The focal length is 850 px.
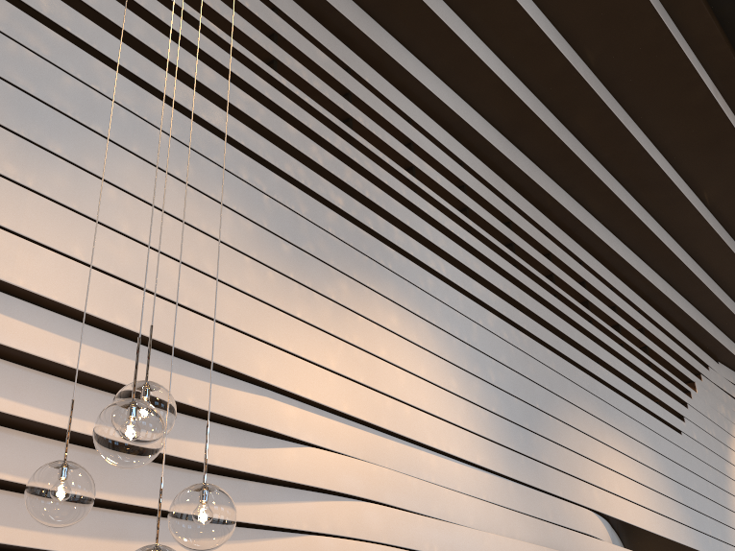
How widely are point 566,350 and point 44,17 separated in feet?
13.5

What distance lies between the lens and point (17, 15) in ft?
9.94

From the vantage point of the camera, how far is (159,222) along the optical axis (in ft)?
10.6

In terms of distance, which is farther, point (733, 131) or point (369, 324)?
point (733, 131)

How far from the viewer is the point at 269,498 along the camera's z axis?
3.37 meters

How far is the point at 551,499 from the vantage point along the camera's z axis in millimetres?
5102

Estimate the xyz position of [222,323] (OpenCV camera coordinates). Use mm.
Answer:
(-575, 194, 3354)

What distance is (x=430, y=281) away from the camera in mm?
4760

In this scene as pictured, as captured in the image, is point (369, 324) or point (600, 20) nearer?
point (369, 324)

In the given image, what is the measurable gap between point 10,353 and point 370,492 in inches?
67.2

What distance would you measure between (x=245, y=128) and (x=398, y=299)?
47.1 inches

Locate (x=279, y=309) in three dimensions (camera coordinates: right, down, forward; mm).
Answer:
(-381, 149, 3653)

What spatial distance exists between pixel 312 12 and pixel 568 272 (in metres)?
3.08

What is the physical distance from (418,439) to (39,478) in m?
2.38

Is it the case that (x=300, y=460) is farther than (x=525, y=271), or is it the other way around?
(x=525, y=271)

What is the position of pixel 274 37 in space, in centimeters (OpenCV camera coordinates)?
(-48, -122, 445)

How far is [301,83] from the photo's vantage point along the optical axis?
4545 millimetres

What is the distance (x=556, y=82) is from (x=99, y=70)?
3.56 meters

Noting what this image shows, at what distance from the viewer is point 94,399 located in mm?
2903

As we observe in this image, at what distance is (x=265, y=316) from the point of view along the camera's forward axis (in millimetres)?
3544

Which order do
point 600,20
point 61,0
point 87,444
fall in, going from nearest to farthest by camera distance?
point 87,444, point 61,0, point 600,20

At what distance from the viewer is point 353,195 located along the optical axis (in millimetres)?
4500

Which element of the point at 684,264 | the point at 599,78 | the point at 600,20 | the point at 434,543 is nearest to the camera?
the point at 434,543
